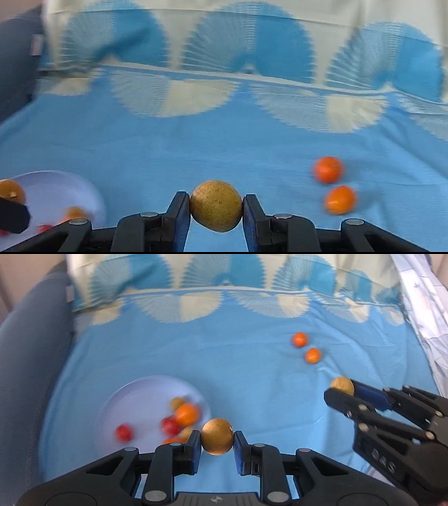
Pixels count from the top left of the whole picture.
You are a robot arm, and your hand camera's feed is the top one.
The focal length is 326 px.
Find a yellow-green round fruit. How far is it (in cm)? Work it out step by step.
Position in the image: (215, 206)
Edge pixels: (216, 180), (216, 231)
Apparent span = 231 - 180 = 51 px
Real span: about 2.1 cm
Distance = focal length * real span / apparent span = 326 * 2.1 / 51 = 13.4 cm
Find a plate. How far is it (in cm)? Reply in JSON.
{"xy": [76, 183], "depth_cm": 39.1}
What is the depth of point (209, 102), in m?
0.583
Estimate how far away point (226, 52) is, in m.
0.627
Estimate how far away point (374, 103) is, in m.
0.549
